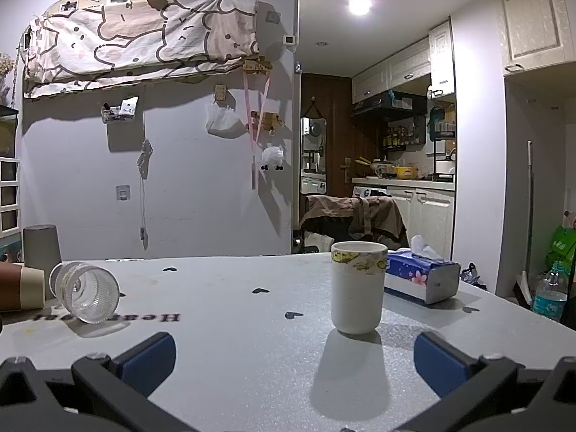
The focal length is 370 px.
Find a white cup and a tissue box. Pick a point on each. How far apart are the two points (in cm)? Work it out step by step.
White cup: at (357, 263), depth ≈ 39.8 cm
Tissue box: at (426, 280), depth ≈ 49.6 cm
Offset across the image ≈ 12.0 cm
Depth offset = 49.6 - 39.8 = 9.8 cm
Distance = √(offset across the image² + depth offset²) = √(12.0² + 9.8²) = 15.5 cm
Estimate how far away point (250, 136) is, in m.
1.361
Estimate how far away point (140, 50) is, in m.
1.169
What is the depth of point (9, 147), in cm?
107.1
